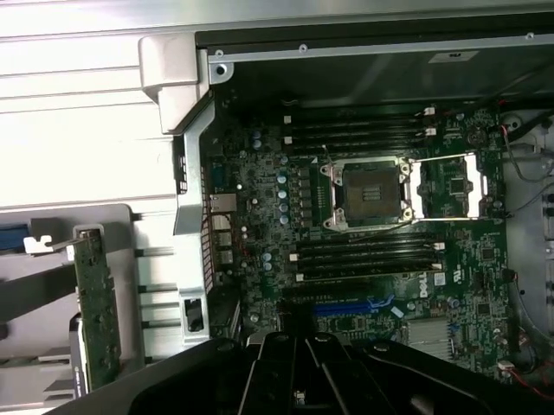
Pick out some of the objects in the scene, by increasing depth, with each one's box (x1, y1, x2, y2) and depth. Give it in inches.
1. green circuit board: [74, 230, 120, 391], 12.4 in
2. green circuit board: [206, 105, 512, 379], 13.9 in

